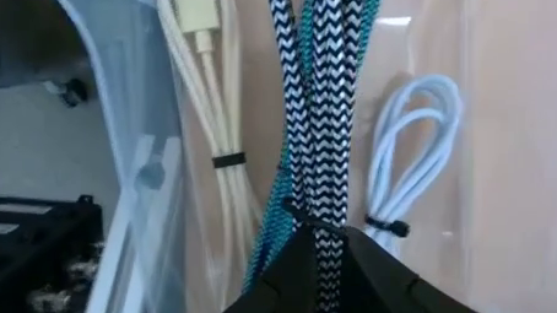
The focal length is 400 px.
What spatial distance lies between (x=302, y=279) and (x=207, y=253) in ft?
0.363

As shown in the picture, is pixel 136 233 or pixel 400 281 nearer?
pixel 400 281

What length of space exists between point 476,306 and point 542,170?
0.241ft

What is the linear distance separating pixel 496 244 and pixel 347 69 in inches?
5.50

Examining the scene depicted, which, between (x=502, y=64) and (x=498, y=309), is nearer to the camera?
(x=502, y=64)

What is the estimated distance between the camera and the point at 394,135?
0.156 m

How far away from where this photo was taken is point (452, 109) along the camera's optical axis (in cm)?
15.0

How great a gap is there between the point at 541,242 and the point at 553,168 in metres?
0.037

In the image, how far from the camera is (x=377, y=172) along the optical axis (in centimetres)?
15.9

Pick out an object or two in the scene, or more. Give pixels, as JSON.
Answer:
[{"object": "black-and-white braided cable", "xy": [319, 100]}, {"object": "white cable", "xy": [417, 162]}, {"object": "teal-patterned strand", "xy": [279, 216]}, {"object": "beige cable", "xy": [203, 74]}]

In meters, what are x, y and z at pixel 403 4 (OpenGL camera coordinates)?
(0.049, 0.060, -0.158)

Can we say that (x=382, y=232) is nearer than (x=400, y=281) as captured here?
No

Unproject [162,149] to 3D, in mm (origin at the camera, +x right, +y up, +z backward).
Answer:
(-45, 3, -155)

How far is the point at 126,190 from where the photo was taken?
0.132 metres

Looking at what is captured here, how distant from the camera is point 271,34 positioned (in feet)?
0.520

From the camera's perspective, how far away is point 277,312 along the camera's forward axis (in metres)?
0.060

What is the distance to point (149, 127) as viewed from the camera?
14.8 cm

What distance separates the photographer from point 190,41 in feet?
0.491
